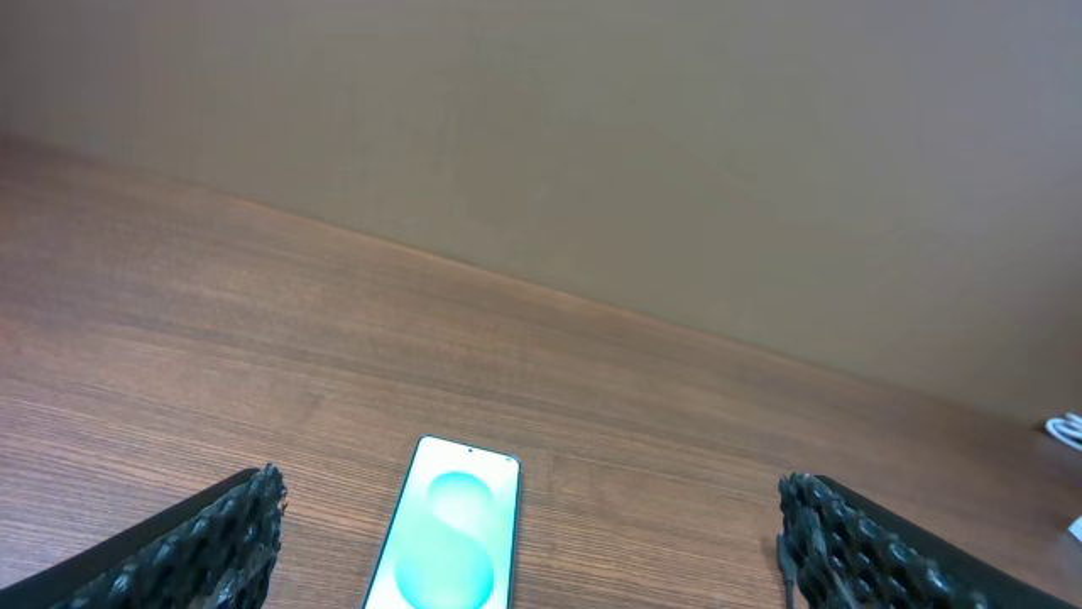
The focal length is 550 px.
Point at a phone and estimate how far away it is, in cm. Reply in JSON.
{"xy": [445, 567], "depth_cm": 27.8}
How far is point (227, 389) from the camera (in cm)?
34.8
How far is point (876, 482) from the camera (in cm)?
49.5
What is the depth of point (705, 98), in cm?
55.7
